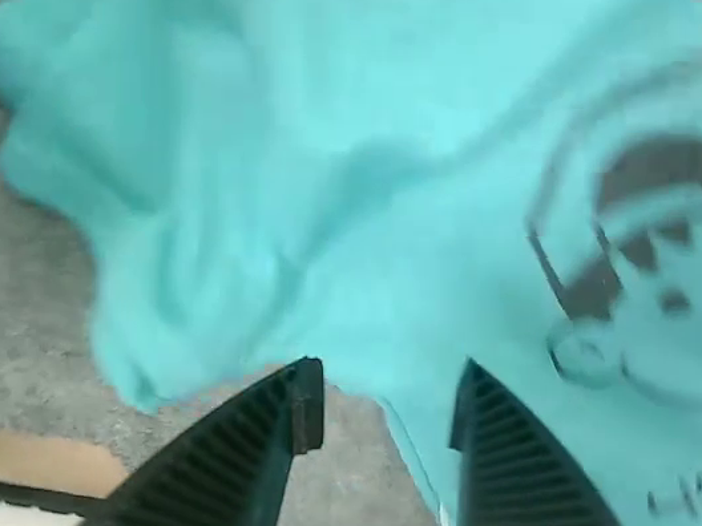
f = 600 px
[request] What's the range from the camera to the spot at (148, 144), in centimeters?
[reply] The depth is 19.0 centimeters.
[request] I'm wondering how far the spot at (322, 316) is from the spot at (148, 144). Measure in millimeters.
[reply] roughly 82 millimeters
